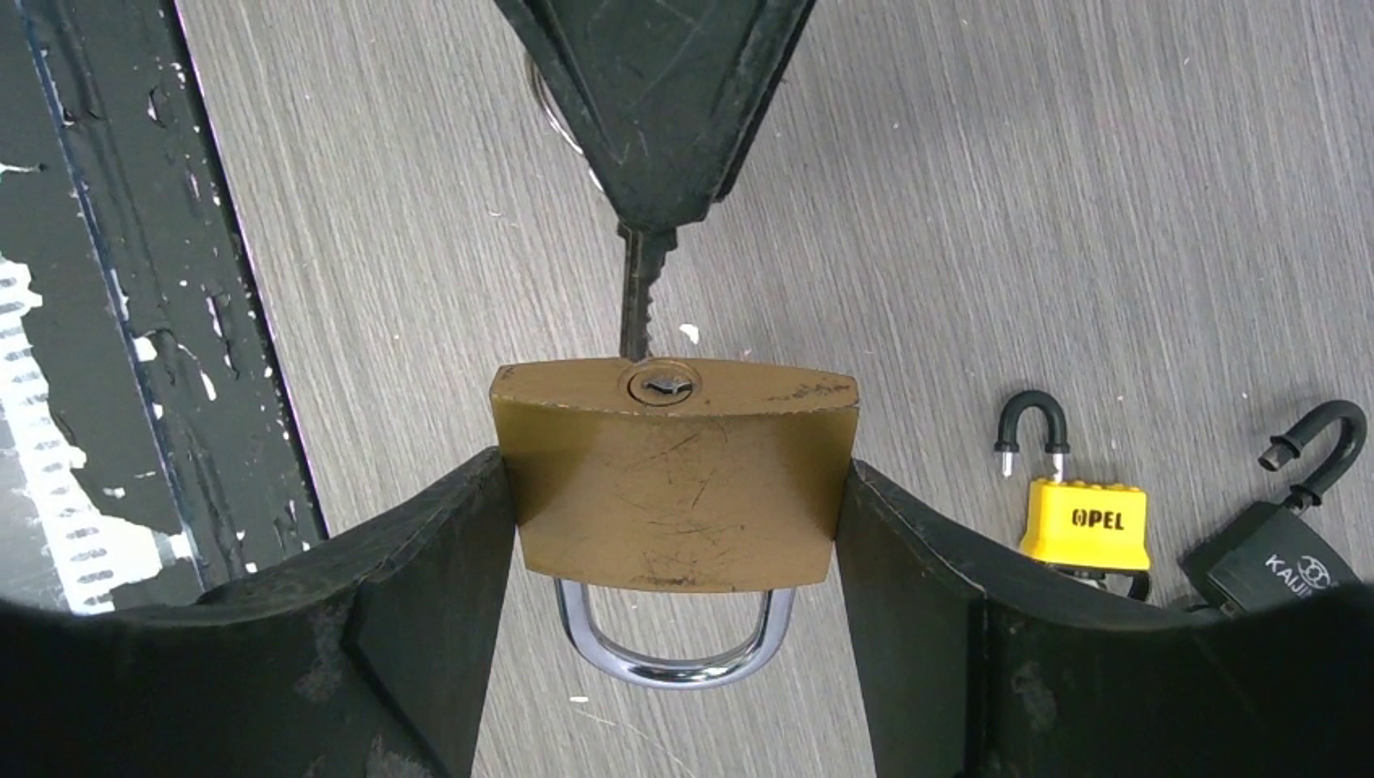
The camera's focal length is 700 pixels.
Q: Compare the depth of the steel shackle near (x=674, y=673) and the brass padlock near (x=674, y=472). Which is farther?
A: steel shackle
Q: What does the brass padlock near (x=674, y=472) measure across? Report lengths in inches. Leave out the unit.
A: 2.6
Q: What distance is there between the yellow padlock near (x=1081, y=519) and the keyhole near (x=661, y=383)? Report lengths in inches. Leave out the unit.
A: 10.1
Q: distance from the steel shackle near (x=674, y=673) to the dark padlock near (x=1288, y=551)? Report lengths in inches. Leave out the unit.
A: 11.7
